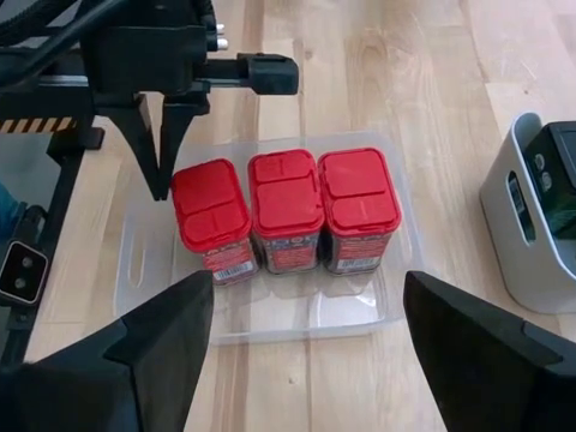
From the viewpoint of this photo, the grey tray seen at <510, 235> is 297 millimeters away.
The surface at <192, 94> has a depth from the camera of 238 millimeters.
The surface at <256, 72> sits 233 millimeters from the camera.
